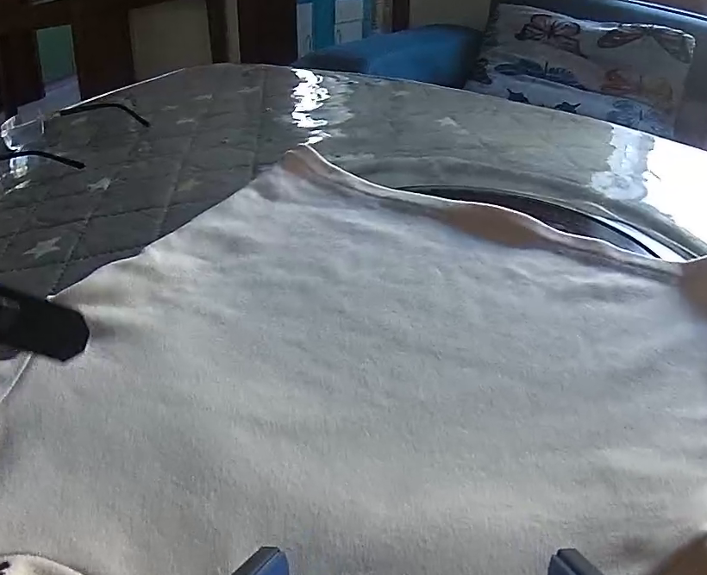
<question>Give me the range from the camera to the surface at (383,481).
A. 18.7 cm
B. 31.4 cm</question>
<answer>A. 18.7 cm</answer>
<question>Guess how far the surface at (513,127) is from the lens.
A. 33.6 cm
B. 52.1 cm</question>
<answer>B. 52.1 cm</answer>
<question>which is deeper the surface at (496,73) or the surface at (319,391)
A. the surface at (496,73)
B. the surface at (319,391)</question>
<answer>A. the surface at (496,73)</answer>
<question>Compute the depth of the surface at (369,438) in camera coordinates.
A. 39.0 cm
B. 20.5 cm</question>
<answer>B. 20.5 cm</answer>
